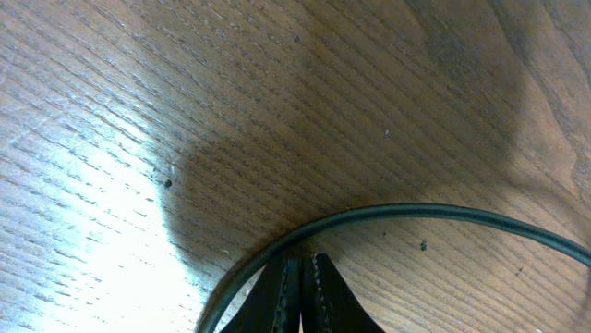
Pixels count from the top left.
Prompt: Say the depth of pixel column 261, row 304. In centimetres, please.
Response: Approximately 6.5cm

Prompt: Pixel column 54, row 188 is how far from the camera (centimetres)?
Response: Approximately 7.9cm

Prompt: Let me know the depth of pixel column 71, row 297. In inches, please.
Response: Approximately 3.4in

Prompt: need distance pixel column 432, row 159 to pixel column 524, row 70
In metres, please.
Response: Approximately 0.041m

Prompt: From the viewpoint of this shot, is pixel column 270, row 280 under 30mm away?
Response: No

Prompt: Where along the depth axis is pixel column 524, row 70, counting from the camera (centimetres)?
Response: Approximately 9.7cm

